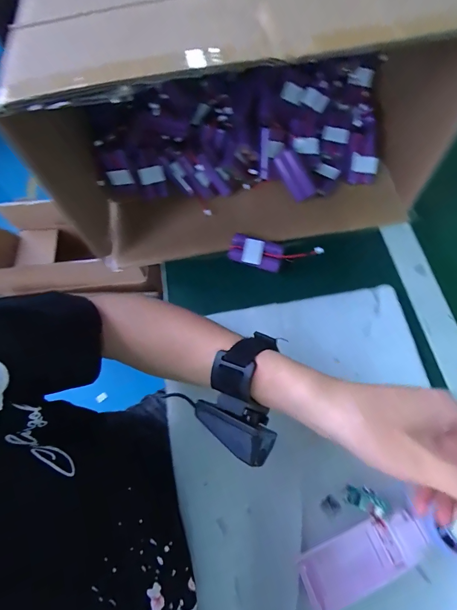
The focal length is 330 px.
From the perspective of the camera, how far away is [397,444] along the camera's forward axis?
0.197 metres

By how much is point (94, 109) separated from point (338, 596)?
53.7 centimetres

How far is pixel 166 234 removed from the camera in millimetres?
449

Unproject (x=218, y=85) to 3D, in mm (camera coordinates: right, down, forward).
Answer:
(-12, -285, 413)

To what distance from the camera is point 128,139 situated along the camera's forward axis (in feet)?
1.405

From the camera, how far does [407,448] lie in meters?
0.194

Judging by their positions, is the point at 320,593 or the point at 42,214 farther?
the point at 42,214

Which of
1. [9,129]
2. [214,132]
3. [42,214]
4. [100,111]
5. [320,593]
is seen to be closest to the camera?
[9,129]

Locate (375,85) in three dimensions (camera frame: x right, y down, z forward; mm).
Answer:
(211, -316, 447)

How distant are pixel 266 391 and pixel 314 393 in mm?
37

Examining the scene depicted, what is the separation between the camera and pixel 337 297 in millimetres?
392

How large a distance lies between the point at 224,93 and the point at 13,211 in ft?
2.499

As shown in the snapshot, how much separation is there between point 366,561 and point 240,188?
44.4 centimetres

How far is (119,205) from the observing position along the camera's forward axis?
1.558ft

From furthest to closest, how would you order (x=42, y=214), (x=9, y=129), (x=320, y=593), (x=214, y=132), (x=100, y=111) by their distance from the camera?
(x=42, y=214)
(x=214, y=132)
(x=100, y=111)
(x=320, y=593)
(x=9, y=129)

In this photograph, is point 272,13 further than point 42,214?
No

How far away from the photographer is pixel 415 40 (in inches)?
9.01

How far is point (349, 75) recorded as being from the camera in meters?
0.423

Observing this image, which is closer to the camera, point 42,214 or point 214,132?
point 214,132

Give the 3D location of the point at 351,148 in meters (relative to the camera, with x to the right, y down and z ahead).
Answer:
(0.169, -0.215, 0.432)

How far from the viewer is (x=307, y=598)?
0.289m

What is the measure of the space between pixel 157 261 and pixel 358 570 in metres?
0.382

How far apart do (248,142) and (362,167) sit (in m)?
0.160
